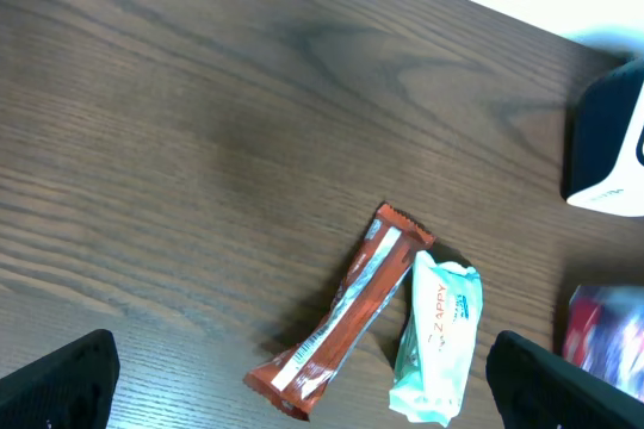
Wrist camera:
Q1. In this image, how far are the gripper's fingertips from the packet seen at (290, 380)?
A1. 17.5 centimeters

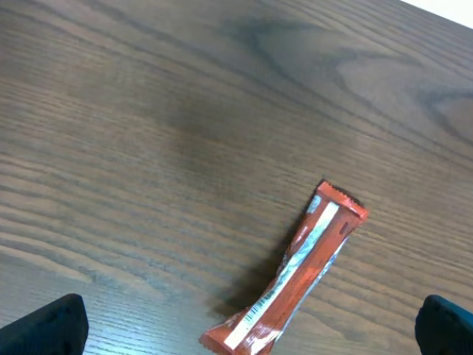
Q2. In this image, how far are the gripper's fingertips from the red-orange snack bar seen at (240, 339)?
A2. 17.8 centimeters

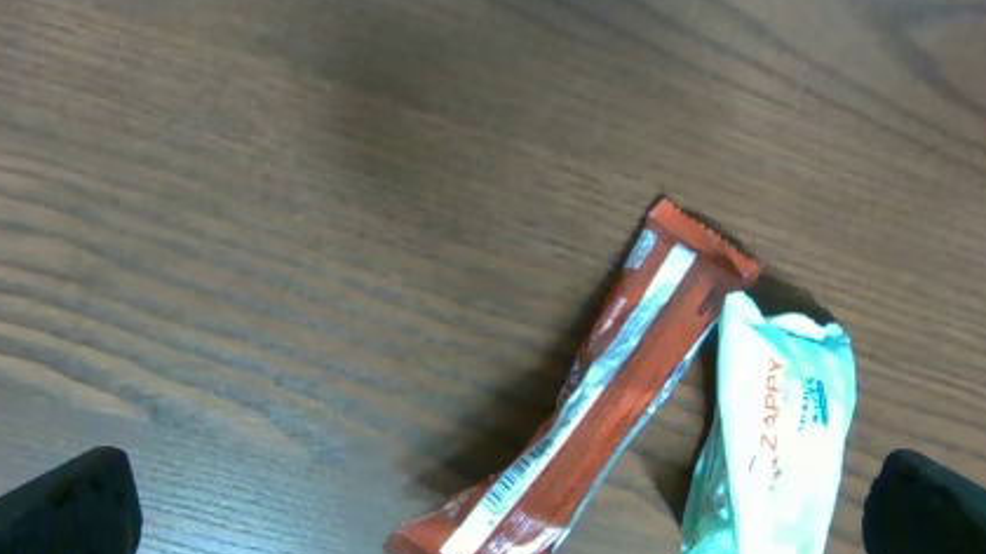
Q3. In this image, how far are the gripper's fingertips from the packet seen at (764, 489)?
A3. 20.2 centimeters

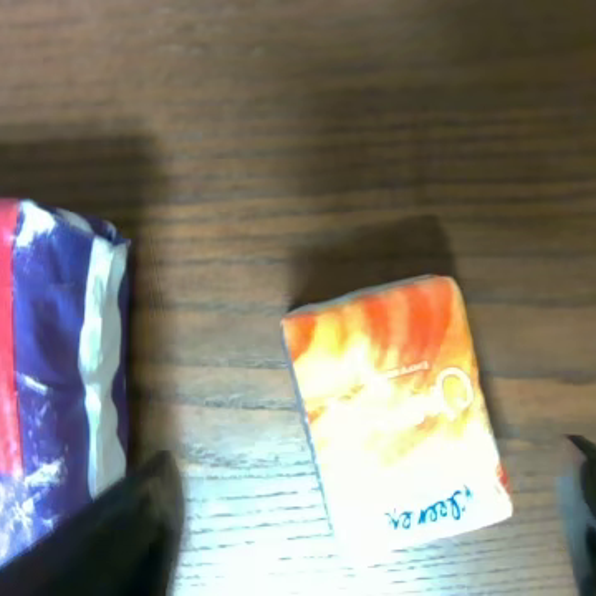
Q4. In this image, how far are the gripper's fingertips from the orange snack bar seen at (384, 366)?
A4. 4.9 centimeters

